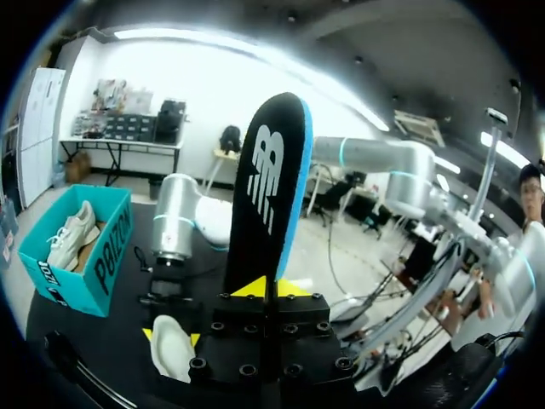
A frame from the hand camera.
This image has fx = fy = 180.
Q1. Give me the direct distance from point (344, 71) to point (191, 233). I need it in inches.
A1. About 144.8 in

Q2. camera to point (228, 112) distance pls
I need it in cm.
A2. About 255.2 cm

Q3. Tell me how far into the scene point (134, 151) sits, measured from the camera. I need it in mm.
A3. About 2179 mm

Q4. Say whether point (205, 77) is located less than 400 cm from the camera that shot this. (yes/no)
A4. Yes

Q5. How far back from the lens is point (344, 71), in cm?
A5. About 243.2 cm

